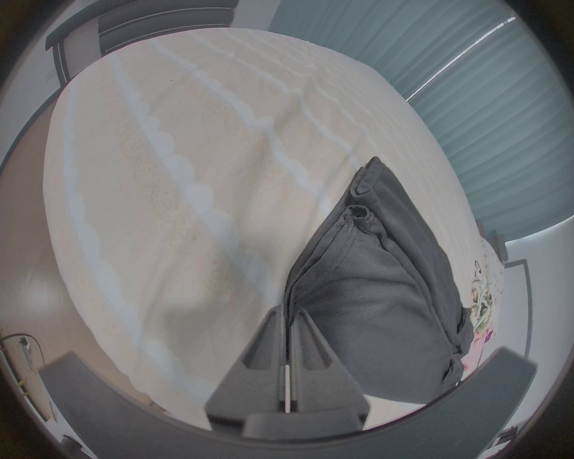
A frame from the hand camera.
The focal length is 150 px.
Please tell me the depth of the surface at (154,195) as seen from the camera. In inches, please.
It's 3.0 in away.
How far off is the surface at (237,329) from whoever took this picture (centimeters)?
7.5 cm from the camera.
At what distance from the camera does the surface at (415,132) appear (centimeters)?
Around 37.3 cm.
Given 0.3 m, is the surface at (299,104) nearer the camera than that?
Yes.
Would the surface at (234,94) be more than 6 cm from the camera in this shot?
Yes.
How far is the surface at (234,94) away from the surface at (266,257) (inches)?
About 6.4 in apart.
